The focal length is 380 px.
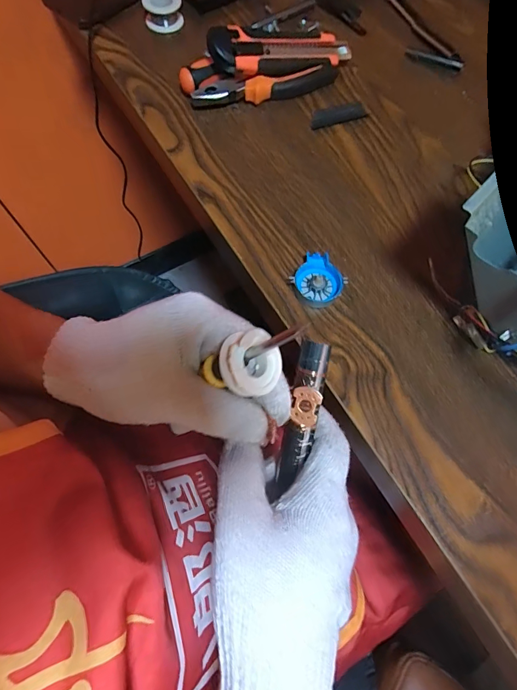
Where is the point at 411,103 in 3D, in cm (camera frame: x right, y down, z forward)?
(16.6, -26.0, 40.8)

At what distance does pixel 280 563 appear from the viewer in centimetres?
18.9

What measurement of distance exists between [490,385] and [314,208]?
21.5cm

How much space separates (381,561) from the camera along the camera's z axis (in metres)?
0.441

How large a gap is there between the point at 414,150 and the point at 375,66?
12.8 centimetres

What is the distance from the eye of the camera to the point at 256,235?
34.3 cm

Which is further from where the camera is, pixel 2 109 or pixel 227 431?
pixel 2 109

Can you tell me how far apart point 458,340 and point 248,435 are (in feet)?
0.651

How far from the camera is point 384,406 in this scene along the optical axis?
28.5 centimetres

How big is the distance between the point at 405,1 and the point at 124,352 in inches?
21.41

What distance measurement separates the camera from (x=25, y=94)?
60.7cm

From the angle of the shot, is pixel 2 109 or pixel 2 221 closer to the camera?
pixel 2 109

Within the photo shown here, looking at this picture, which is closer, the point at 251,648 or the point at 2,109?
the point at 251,648

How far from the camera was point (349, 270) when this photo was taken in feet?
1.083

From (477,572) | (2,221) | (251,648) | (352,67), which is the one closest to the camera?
(251,648)

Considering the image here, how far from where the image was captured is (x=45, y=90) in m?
0.604

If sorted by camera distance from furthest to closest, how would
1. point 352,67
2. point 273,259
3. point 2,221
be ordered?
point 2,221, point 352,67, point 273,259

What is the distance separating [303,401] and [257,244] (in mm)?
165

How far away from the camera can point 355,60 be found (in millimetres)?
411

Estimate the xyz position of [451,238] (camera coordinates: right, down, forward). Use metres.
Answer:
(0.173, -0.095, 0.337)

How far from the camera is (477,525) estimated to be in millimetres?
256

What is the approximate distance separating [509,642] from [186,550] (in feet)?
0.688

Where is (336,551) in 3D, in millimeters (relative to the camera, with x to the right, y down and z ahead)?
(42, 111, 203)
